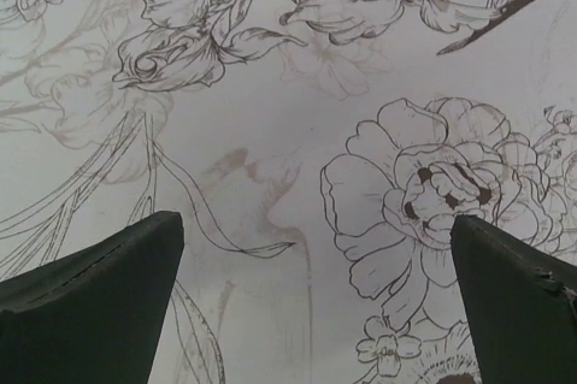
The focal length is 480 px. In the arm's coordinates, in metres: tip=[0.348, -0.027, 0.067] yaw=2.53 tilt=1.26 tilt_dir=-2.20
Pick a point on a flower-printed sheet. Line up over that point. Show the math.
Flower-printed sheet: at (348, 63)
Where the gripper would land: (304, 260)
Offset right in the image ~ 0.020 m
Offset up in the image ~ 0.098 m
Image right, in the arm's axes = (cos(yaw), sin(yaw)) = (cos(2.53), sin(2.53)) = (-0.819, 0.574)
Image up, in the arm's axes = (-sin(yaw), cos(yaw)) = (-0.574, -0.819)
Move = offset right * image right + offset up * image up = 0.020 * (-0.819, 0.574) + 0.098 * (-0.574, -0.819) = (-0.073, -0.069) m
Target = tip + move = (0.348, -0.027) + (-0.073, -0.069) = (0.275, -0.096) m
Distance to move = sqrt((-0.073)**2 + (-0.069)**2) = 0.100 m
Lined up to begin with (within 0.02 m)? 0.100 >= 0.02, so no
